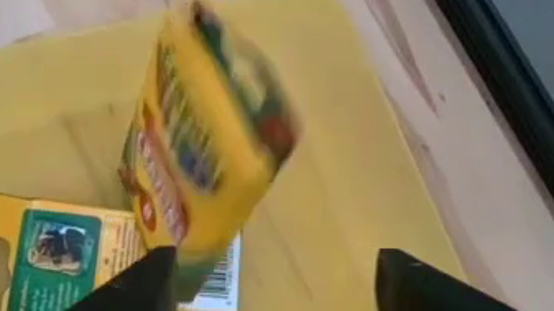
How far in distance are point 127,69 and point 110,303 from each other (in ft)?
0.69

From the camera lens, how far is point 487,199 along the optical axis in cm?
32.9

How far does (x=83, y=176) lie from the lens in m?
0.24

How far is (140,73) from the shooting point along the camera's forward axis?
0.890 ft

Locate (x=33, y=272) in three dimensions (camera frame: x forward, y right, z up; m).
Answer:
(0.208, -0.099, -0.048)

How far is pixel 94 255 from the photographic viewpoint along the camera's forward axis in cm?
21.8

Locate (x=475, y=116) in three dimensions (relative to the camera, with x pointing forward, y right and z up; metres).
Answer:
(0.347, 0.123, 0.024)

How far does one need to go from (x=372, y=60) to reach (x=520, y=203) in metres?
0.13

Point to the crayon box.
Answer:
[201, 127]

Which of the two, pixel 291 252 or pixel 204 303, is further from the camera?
pixel 291 252

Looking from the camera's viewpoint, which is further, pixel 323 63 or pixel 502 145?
pixel 502 145

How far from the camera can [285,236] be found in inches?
10.59

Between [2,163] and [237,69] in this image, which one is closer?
[237,69]

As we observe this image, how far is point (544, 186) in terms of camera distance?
34.9cm

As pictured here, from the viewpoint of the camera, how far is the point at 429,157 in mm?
323

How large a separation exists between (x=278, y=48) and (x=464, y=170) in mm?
133

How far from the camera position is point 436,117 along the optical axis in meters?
0.33

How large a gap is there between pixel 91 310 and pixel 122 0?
0.24m
